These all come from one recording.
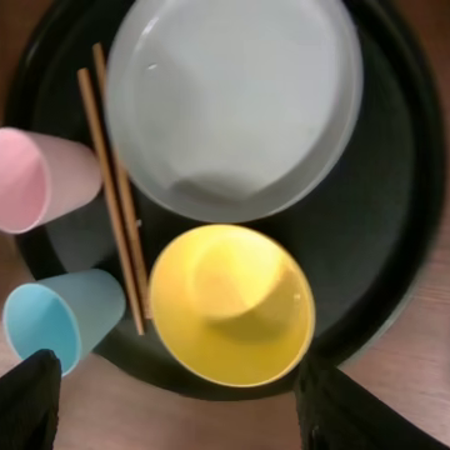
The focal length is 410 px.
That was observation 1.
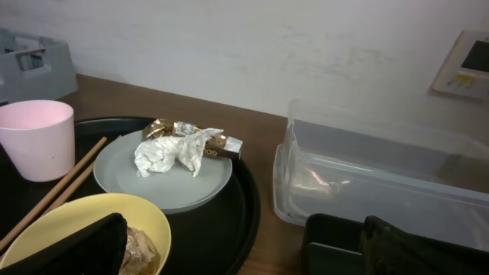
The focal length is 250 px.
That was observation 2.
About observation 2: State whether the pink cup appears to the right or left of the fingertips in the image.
Left

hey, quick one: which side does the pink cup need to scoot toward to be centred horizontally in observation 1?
Right

